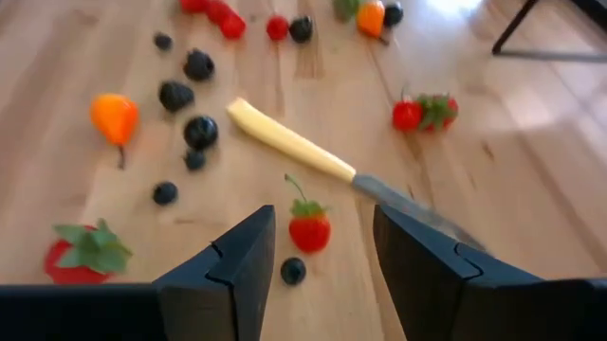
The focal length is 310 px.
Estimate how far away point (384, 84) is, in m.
0.295
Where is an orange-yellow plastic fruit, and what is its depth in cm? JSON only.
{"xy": [115, 112], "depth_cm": 20.6}
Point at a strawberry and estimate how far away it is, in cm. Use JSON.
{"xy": [308, 225], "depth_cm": 18.6}
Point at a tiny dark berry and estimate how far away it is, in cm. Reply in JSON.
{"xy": [294, 265], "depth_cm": 17.7}
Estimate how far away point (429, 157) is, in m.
0.250
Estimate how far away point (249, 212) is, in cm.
20.3
